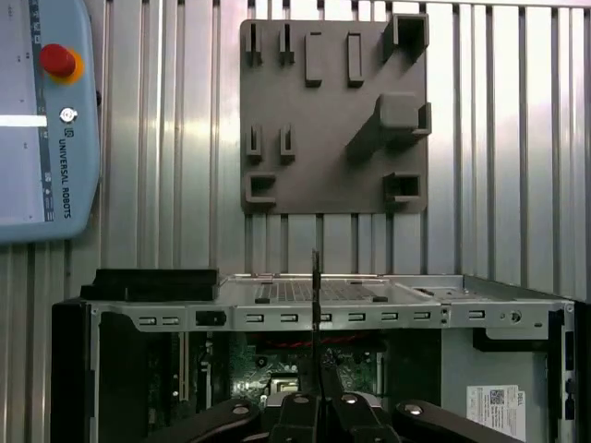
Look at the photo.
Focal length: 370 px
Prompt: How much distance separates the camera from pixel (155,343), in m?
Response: About 0.383 metres.

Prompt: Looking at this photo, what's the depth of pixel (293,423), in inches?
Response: It's about 3.8 inches away.

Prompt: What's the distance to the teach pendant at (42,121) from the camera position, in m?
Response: Around 0.367 metres.

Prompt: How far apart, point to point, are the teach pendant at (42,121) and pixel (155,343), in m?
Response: Straight line: 0.255 metres.

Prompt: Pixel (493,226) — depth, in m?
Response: The depth is 0.418 metres.

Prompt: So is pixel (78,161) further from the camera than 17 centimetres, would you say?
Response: Yep

